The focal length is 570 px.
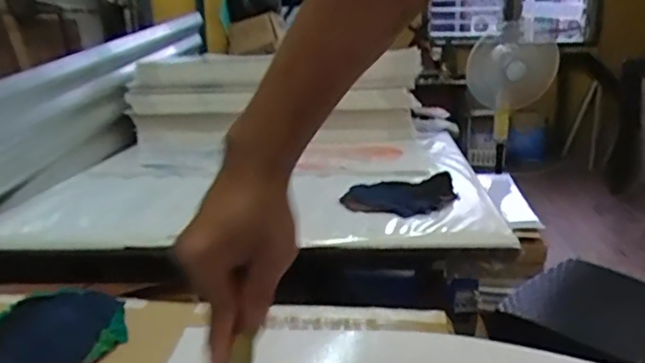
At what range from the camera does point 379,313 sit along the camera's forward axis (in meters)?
0.691

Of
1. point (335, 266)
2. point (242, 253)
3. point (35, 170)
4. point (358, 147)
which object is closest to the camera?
point (242, 253)

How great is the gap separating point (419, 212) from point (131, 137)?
894 mm

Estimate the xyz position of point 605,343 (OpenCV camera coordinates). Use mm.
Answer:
(580, 331, 1167)

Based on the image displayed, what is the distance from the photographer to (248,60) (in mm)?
1647

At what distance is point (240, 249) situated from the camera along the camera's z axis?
39.0 centimetres

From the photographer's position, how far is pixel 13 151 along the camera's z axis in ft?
3.446

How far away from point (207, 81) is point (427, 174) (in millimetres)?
667

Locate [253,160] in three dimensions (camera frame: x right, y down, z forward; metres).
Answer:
(-0.051, -0.015, 0.418)

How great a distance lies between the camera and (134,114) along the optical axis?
56.70 inches

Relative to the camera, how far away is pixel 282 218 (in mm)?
403

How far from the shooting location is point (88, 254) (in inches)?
32.71

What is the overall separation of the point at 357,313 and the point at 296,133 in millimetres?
348

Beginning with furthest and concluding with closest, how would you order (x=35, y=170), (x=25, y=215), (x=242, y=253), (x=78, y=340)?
(x=35, y=170), (x=25, y=215), (x=78, y=340), (x=242, y=253)

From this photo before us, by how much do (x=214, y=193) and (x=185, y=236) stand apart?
4.3 cm

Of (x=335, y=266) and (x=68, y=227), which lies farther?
(x=68, y=227)

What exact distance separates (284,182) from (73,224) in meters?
0.760

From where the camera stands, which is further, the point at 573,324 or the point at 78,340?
the point at 573,324

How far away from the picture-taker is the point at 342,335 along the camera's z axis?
26.29 inches

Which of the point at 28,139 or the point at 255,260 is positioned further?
the point at 28,139

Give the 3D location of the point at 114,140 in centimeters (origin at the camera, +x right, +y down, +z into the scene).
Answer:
(-52.1, -10.3, 143.1)

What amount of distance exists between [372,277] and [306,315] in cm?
16.6

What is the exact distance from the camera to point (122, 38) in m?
1.357
